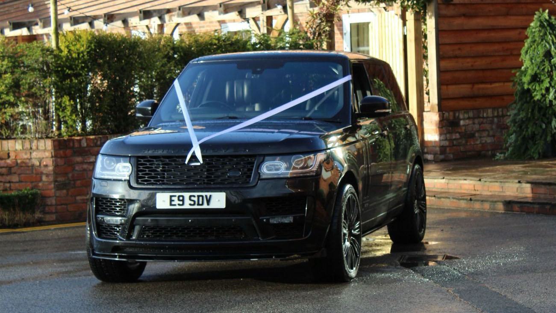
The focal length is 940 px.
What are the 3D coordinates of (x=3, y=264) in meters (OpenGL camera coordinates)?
(-2.49, -0.98, -8.53)

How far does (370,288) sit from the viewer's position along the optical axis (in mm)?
6879

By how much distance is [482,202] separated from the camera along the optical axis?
12.3 meters

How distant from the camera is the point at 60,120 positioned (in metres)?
12.3

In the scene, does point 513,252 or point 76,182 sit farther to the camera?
point 76,182

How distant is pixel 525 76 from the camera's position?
1620 cm

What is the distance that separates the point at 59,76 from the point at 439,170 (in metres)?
6.34

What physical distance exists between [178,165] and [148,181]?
0.84 feet

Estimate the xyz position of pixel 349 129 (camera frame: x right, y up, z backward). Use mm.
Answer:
(573, 218, -7539)

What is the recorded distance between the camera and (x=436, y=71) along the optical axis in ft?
56.0

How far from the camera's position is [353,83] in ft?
26.7

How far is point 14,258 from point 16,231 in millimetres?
2187

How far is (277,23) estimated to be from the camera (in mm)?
20594

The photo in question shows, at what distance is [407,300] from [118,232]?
2129 millimetres

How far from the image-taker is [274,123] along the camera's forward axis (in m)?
7.38

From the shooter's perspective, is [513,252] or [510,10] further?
[510,10]

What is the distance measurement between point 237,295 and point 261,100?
1.89 meters

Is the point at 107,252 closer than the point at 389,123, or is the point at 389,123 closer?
the point at 107,252

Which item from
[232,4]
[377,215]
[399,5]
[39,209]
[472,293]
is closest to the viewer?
[472,293]

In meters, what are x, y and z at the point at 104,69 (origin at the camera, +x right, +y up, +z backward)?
(-2.29, 1.16, -12.44)

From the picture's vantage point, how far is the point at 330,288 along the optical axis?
6.87m

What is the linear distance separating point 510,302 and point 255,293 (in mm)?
1784

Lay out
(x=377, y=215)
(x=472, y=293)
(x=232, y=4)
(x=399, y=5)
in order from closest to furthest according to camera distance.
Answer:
(x=472, y=293) → (x=377, y=215) → (x=399, y=5) → (x=232, y=4)
